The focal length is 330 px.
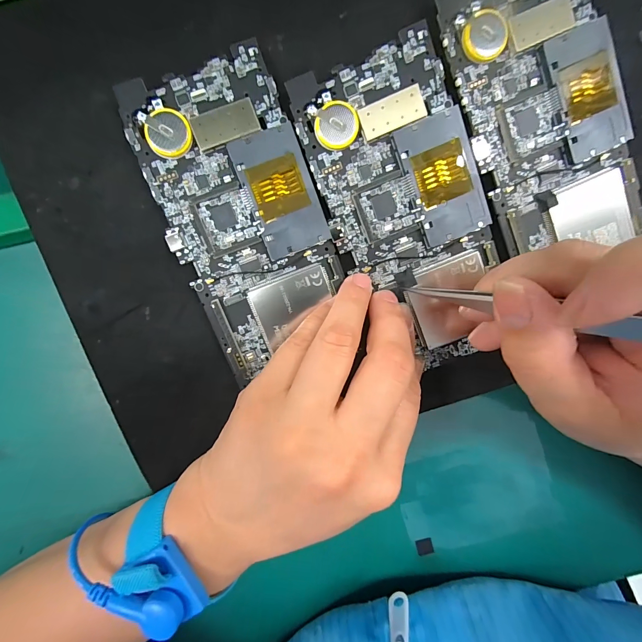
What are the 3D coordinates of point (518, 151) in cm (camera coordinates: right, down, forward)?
(9.7, -8.4, 16.0)

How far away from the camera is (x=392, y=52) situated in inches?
5.81

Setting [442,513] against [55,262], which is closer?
[55,262]

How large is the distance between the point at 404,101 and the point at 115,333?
180 mm

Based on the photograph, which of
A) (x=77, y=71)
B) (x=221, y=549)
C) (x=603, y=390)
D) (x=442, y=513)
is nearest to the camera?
(x=603, y=390)

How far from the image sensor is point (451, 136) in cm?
15.2

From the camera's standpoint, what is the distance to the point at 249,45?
0.482ft

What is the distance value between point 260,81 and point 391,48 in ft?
0.20

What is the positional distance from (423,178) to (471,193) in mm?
24

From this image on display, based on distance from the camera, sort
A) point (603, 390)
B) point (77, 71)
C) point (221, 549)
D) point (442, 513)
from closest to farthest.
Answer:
point (603, 390), point (221, 549), point (77, 71), point (442, 513)

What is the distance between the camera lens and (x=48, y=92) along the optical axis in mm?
155

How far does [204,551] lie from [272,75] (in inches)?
8.49

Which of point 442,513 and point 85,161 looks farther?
point 442,513

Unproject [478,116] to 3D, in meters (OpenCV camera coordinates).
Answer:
(0.075, -0.098, 0.156)

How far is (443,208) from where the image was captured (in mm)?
159

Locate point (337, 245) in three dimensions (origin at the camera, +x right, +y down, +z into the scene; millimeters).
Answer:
(9, -38, 166)

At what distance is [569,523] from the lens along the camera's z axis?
204 mm

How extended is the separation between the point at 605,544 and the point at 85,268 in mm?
345

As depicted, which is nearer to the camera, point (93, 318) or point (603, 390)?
point (603, 390)

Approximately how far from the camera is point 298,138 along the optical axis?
6.08 inches

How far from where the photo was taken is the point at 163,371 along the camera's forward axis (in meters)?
0.17

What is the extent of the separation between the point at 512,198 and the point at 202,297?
0.16 metres

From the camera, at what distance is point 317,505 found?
12.0 cm
